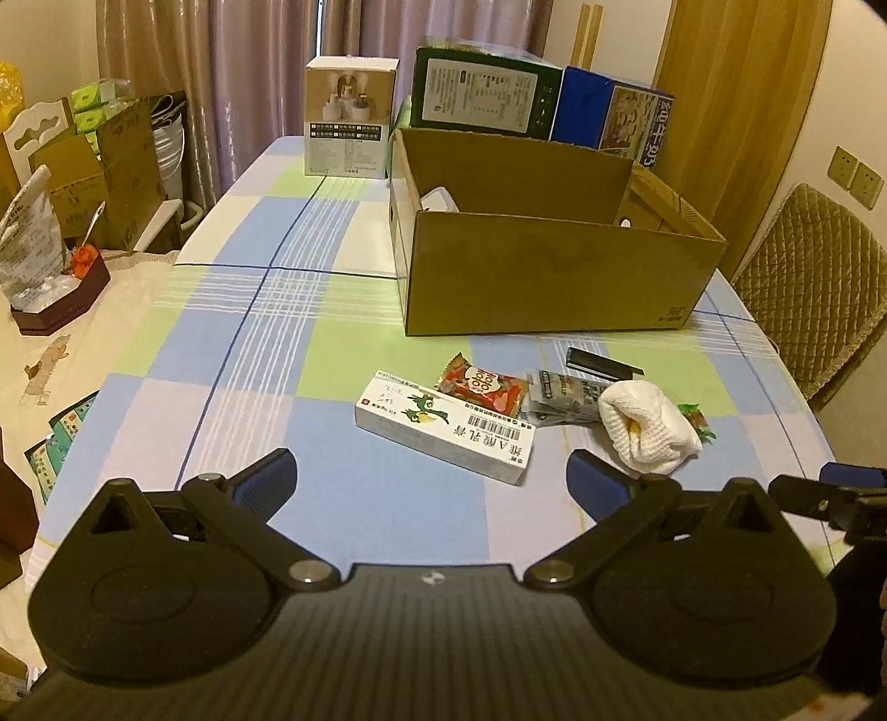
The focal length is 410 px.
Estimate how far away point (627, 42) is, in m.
0.69
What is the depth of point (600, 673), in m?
0.04
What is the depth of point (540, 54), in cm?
122.0
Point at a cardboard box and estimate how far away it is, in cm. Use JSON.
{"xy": [537, 251], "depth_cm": 32.6}
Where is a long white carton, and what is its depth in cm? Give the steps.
Location: (469, 436)
Endpoints: (360, 397), (528, 457)
Apparent size = sqrt((528 - 360)^2 + (457 - 397)^2) = 178 px
Actual size ≈ 12.6 cm
Depth = focal length * actual size / apparent size = 410 * 12.6 / 178 = 29.0 cm
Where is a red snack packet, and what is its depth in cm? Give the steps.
Location: (500, 394)
Endpoints: (445, 370), (521, 401)
Apparent size = sqrt((521 - 445)^2 + (401 - 370)^2) = 82 px
Actual size ≈ 6.8 cm
Depth = focal length * actual size / apparent size = 410 * 6.8 / 82 = 34.0 cm
